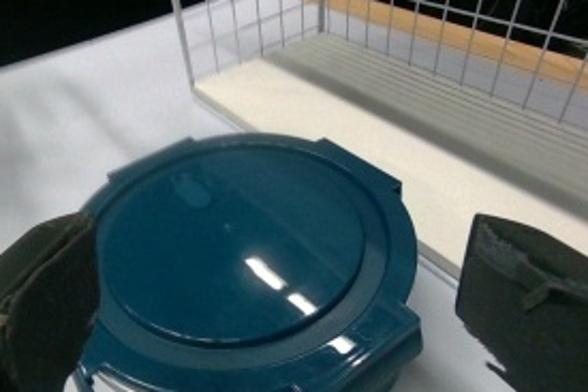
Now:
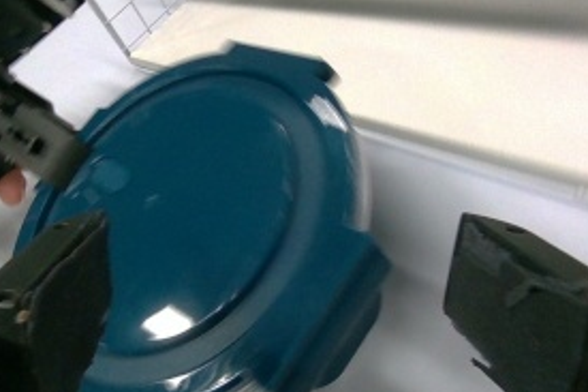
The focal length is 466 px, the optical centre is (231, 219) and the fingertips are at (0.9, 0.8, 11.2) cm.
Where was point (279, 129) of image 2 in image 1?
[354, 218]
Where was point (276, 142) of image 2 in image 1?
[351, 226]
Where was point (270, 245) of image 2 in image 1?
[331, 298]
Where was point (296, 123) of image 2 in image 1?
[369, 219]
